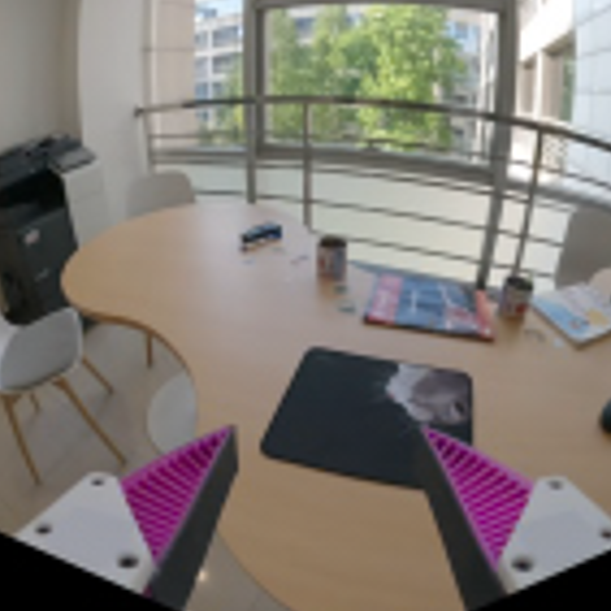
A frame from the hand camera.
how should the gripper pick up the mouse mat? It's thin and lies flat, so slide it to overhang the table edge, then pinch the overhanging part.
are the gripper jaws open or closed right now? The jaws are open, with a wide gap between them.
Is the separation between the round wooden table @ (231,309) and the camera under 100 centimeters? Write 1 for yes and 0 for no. 1
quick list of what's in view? A wooden table with a black mouse mat, two cylindrical containers, a couple of books or magazines and a small dark object, plus chairs, a dark office machine, a metal railing and a window.
